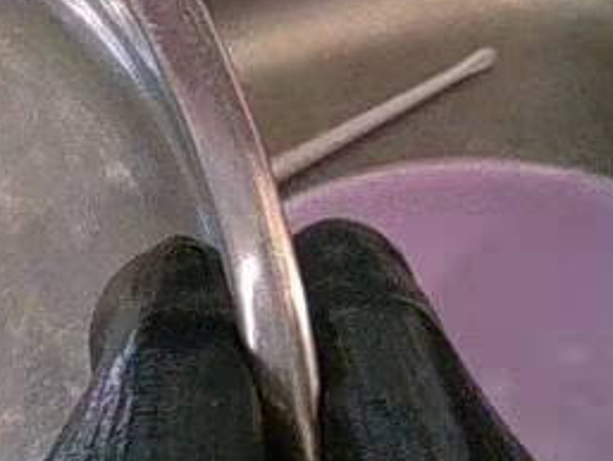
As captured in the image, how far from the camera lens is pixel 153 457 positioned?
0.06 metres

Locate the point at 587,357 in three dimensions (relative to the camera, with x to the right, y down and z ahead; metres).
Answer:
(0.058, 0.026, 0.210)

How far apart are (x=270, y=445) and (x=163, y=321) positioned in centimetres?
1.2

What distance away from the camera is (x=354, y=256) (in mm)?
82

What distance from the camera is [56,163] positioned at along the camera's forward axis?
11.6 centimetres

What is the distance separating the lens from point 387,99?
29.4 centimetres

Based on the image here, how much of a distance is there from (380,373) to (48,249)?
0.200ft

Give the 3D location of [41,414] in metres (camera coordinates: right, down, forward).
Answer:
(-0.033, 0.023, 0.118)

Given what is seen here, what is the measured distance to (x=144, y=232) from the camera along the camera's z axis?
0.11 metres

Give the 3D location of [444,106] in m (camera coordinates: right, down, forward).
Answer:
(0.040, -0.037, 0.293)

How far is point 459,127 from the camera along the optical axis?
29.1cm

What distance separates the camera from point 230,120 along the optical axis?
0.07m

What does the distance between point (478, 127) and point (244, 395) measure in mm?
233

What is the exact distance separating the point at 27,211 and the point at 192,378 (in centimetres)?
5.9

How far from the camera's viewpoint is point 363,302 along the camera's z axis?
7.6 centimetres

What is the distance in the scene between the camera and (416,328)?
7.4 cm
